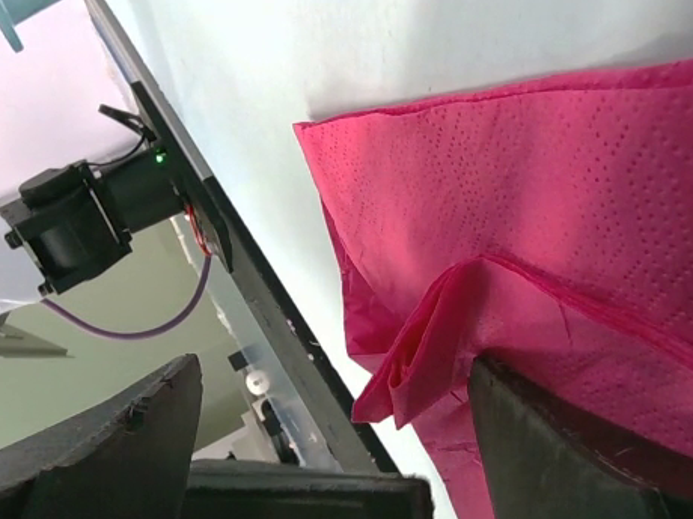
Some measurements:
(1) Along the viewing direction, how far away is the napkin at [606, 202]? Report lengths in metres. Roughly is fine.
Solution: 0.09 metres
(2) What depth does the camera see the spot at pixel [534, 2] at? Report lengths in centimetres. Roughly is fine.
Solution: 9 centimetres
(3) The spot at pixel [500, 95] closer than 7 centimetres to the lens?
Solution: nope
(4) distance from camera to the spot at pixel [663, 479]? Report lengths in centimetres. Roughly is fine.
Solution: 7 centimetres
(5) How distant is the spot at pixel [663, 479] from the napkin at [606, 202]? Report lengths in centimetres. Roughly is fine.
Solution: 4 centimetres
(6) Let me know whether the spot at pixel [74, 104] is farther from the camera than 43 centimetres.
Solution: yep
